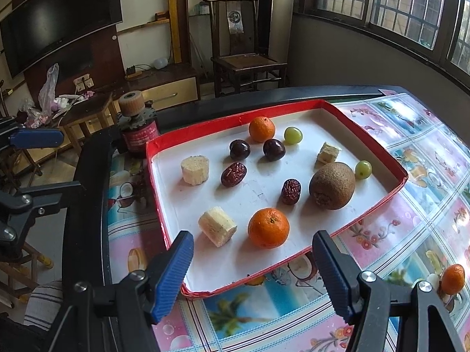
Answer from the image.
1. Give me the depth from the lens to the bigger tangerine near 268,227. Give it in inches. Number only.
6.7
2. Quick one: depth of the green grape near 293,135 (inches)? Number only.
10.9
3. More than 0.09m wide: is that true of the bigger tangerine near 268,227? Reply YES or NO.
NO.
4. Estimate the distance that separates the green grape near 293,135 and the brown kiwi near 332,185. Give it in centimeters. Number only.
10.7
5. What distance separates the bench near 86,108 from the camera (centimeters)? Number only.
96.6
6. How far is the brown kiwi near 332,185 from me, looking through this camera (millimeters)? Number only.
197
